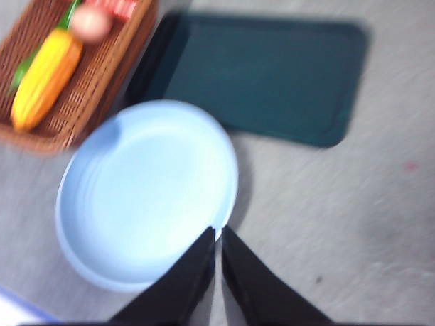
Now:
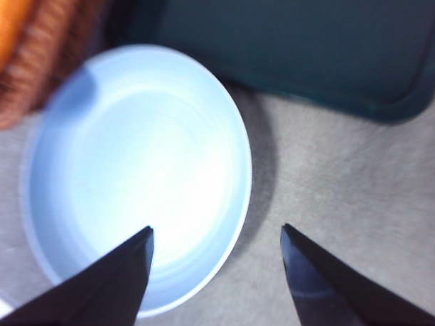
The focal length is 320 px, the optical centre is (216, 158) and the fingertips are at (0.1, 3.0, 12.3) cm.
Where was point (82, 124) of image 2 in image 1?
[110, 154]
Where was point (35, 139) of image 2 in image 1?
[73, 164]
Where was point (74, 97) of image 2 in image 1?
[105, 137]
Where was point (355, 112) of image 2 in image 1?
[301, 141]
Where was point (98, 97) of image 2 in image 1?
[122, 138]
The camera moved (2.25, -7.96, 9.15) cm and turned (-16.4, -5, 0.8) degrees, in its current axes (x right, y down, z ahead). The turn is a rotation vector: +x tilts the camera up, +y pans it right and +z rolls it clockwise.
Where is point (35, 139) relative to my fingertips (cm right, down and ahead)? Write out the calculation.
Same point in image 1: (73, 164)
Lens distortion: small
With the camera's turn undone = (73, 164) rotated by (16.4, 5, -0.8) degrees = (101, 74)
Parallax in x = 101 - 35 = 66 px
Pixels from centre = 101 - 216 = -115 px
Depth = (focal length * move right - pixels from centre * move ahead) / parallax = (320 * 2.25 - (-115) * 9.15) / 66 = (720 - (-1052.25)) / 66 = 1772.25 / 66 = 26.9 cm
Right of the camera = (x - centre x) * depth / focal length = (35 - 216) * 26.9 / 320 = -15.2 cm
Down from the camera = (y - centre y) * depth / focal length = (139 - 158) * 26.9 / 320 = -1.6 cm
From the fingertips = (right, down, depth) - fingertips = (-15.2, -1.6, 26.9) - (0.1, 3.0, 12.3) = (-15.3, -4.6, 14.6) cm
Is that point where the fingertips would close? no
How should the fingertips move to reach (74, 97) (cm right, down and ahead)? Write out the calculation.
Same point in image 1: (105, 137)
Lens distortion: small
With the camera's turn undone = (105, 137) rotated by (16.4, 5, -0.8) degrees = (129, 44)
Parallax in x = 129 - 74 = 55 px
Pixels from centre = 129 - 216 = -87 px
Depth = (focal length * move right - pixels from centre * move ahead) / parallax = (320 * 2.25 - (-87) * 9.15) / 55 = (720 - (-796.05)) / 55 = 1516.05 / 55 = 27.6 cm
Right of the camera = (x - centre x) * depth / focal length = (74 - 216) * 27.6 / 320 = -12.2 cm
Down from the camera = (y - centre y) * depth / focal length = (97 - 158) * 27.6 / 320 = -5.3 cm
From the fingertips = (right, down, depth) - fingertips = (-12.2, -5.3, 27.6) - (0.1, 3.0, 12.3) = (-12.3, -8.3, 15.3) cm
Is that point where the fingertips would close? no
